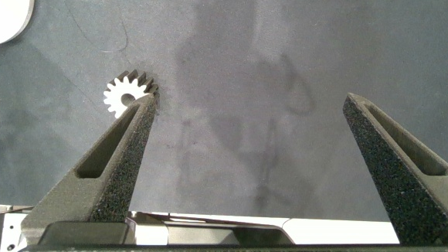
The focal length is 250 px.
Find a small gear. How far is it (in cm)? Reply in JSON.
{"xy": [129, 86], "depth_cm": 25.0}
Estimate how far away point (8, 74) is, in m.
0.274
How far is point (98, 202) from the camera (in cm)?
6.8
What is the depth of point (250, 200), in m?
0.357
